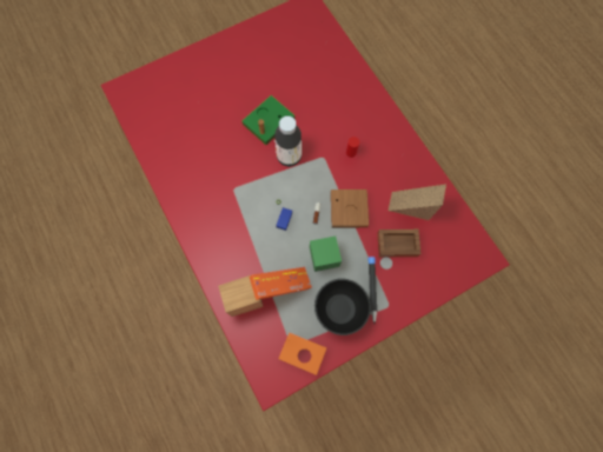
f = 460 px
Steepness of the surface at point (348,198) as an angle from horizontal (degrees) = 1 deg
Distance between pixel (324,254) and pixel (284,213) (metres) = 0.124 m
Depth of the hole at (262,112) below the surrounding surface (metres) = 0.006 m
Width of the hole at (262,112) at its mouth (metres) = 0.025 m
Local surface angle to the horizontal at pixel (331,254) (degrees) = 0 deg
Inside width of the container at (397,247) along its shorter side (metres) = 0.035 m
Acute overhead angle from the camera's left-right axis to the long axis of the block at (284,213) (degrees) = 72 deg
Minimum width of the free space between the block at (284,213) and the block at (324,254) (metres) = 0.056 m
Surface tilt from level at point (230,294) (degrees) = 0 deg
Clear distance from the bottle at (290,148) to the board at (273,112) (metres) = 0.025 m
